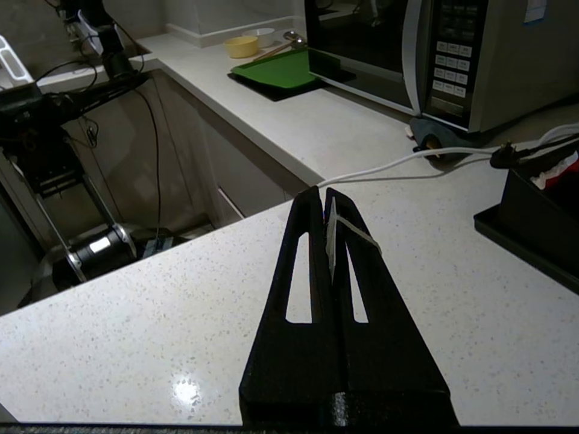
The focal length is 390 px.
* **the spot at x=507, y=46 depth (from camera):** 558mm
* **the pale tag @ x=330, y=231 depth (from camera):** 110mm
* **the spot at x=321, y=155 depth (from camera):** 687mm
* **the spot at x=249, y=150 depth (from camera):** 927mm
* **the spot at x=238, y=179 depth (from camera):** 1127mm
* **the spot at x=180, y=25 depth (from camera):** 1672mm
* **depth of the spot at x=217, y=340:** 390mm
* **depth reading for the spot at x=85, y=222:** 1566mm
